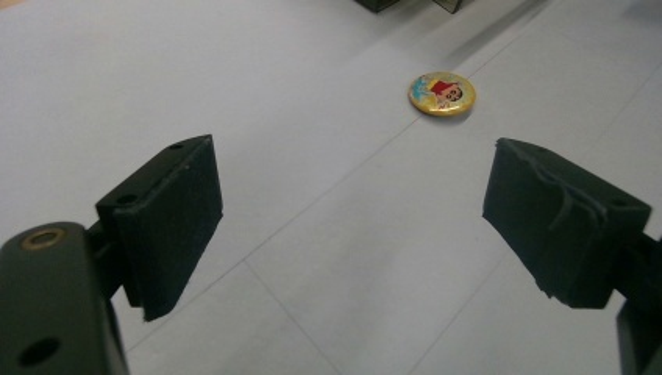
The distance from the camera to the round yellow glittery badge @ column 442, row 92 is 22.7 cm.
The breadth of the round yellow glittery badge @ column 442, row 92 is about 4.3 cm.
